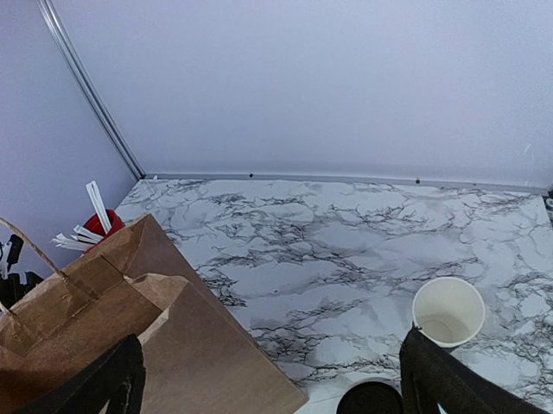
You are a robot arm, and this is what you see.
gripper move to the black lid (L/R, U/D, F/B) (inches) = 5.0 right, then 10.4 down, then 4.2 forward
